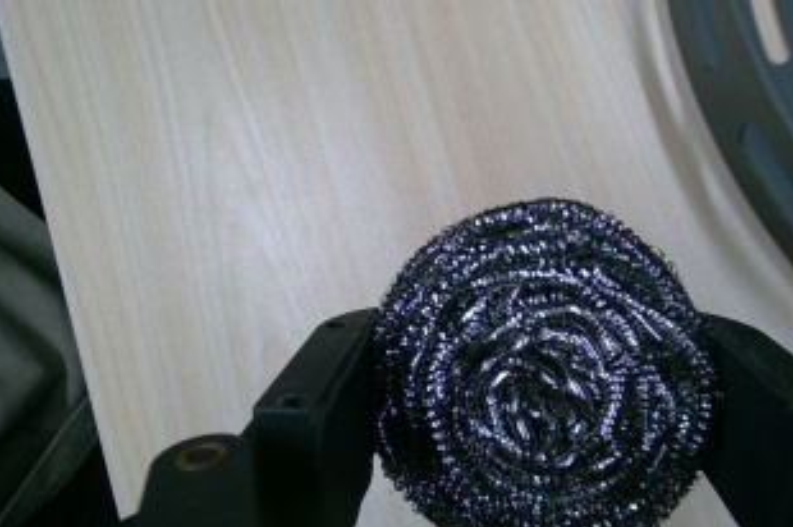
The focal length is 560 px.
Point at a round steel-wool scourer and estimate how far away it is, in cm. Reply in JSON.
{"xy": [548, 374], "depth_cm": 7.0}
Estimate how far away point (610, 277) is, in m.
0.073
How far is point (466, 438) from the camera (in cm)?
7.1
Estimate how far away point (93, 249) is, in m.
0.199
